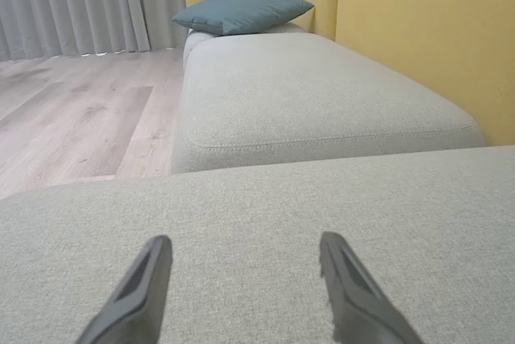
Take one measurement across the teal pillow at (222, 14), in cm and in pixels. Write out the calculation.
Real span ≈ 65.3 cm
Endpoints: (173, 18), (313, 7)
Apparent span = sqrt((313 - 173)^2 + (18 - 7)^2) = 140 px
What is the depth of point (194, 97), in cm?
84.1
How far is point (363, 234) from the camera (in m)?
0.315
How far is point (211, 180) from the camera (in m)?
0.440
